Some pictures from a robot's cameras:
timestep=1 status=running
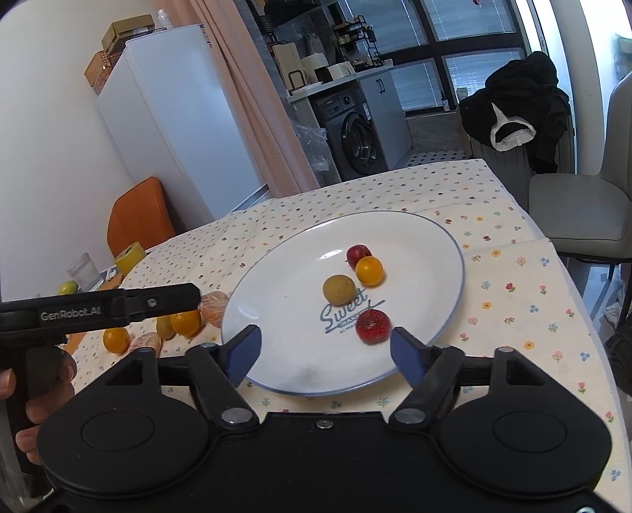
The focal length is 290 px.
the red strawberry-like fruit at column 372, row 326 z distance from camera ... 20.3 cm
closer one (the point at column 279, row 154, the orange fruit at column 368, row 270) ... The orange fruit at column 368, row 270
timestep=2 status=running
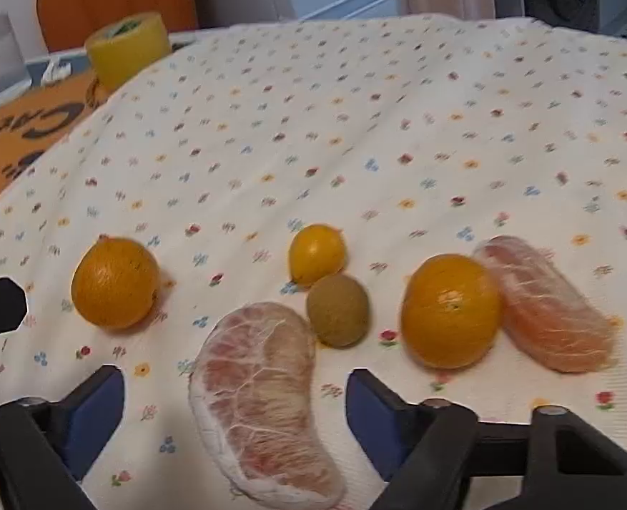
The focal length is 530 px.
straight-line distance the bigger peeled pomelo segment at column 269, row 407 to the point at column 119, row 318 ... 8.5 cm
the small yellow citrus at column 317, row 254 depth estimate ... 22.4 cm
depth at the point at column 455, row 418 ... 9.0 cm
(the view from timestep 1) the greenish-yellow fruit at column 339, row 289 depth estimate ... 24.6 cm
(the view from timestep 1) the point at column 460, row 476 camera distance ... 3.7 cm
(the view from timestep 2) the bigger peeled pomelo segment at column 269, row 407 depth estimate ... 17.7 cm
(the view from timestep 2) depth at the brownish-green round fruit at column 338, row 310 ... 19.8 cm
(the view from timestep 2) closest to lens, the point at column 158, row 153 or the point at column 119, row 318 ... The point at column 119, row 318
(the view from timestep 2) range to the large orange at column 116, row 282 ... 21.5 cm
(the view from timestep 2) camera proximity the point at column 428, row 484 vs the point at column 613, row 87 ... The point at column 428, row 484
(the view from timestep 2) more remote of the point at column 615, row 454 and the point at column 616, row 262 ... The point at column 616, row 262
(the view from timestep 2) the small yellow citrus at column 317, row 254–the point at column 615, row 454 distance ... 16.3 cm
